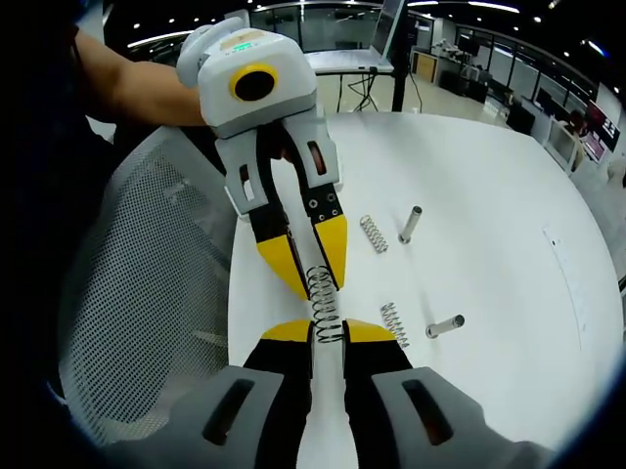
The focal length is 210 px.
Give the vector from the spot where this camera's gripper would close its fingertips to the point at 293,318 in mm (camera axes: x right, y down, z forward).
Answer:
(-32, 30, 79)

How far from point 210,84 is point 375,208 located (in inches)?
9.97

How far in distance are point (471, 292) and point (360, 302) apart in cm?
14.5

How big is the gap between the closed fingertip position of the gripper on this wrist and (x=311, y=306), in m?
0.090

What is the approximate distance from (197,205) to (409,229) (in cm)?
28.1

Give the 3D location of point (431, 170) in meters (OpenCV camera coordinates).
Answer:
(0.207, -0.113, 0.335)

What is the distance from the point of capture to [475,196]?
0.958ft

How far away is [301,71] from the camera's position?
0.293 feet

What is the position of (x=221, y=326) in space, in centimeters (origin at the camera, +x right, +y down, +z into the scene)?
(-13.7, 13.2, 24.1)

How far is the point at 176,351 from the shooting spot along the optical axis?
16.4cm

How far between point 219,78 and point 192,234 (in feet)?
0.713

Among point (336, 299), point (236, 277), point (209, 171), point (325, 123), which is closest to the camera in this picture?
point (325, 123)

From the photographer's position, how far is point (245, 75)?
7.8 cm

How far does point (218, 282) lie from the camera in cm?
26.4

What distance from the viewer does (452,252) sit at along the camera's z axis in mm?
235

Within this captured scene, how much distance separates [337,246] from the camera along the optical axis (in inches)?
5.20

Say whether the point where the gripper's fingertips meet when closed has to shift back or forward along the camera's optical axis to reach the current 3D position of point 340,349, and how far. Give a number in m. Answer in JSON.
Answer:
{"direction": "forward", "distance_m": 0.057}

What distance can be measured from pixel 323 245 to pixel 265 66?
0.111 metres

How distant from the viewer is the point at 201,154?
0.257 m

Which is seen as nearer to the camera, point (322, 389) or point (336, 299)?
point (322, 389)

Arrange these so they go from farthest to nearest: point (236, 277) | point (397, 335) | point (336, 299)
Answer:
1. point (236, 277)
2. point (336, 299)
3. point (397, 335)

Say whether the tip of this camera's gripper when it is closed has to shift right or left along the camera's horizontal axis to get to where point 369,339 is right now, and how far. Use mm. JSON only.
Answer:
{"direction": "right", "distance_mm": 18}

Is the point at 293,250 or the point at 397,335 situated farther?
the point at 397,335

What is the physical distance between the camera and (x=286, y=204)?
0.302 metres

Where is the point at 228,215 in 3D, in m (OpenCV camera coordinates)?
(-0.149, -0.026, 0.310)

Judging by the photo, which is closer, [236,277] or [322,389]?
[322,389]

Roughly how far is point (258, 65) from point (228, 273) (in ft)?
0.919
